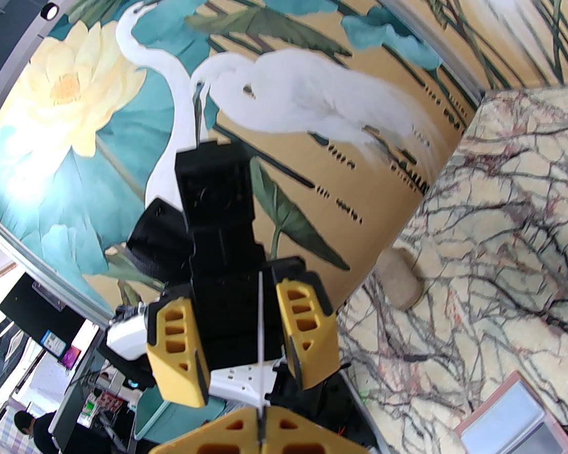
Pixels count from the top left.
(1) Say the depth of the beige pebble near x=400, y=282. (in cm)
Solution: 56.6 cm
(2) Please compute the straight-line distance between the surface at x=492, y=224 and the surface at x=235, y=209. (in cm)
Solution: 47.2 cm
(3) what is distance between the beige pebble near x=400, y=282 and the surface at x=114, y=328
(in cm)
Solution: 46.1 cm
(4) the surface at x=492, y=224 further than 30 cm from cam
(Y/N)
Solution: Y
(5) Of the surface at x=126, y=86 and the surface at x=475, y=235, which sits deeper in the scene?
Solution: the surface at x=126, y=86
(6) Could you estimate how far the surface at x=114, y=328 is from the camera? (in cm)
Solution: 40.3 cm
